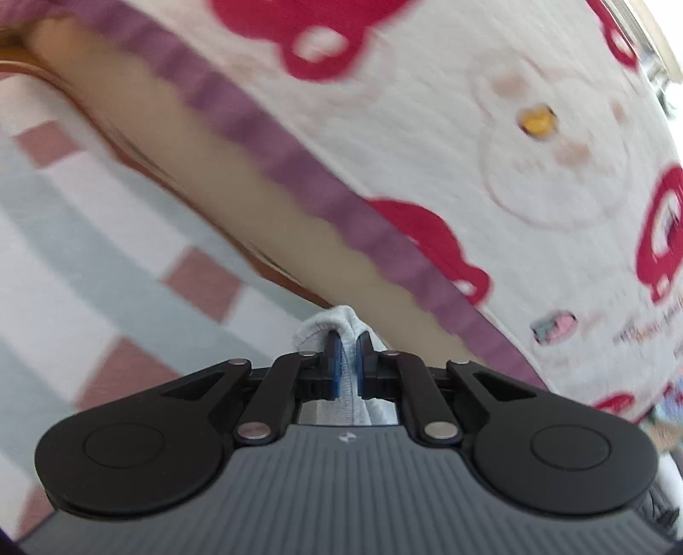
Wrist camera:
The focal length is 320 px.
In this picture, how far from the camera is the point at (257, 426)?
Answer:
2.4 inches
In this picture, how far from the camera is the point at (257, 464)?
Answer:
1.9 inches
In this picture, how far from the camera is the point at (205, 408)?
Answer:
2.6 inches
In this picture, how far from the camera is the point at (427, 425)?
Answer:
2.4 inches
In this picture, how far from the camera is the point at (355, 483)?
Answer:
1.8 inches
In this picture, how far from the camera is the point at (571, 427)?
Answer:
2.0 inches
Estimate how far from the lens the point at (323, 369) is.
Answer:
4.1 inches
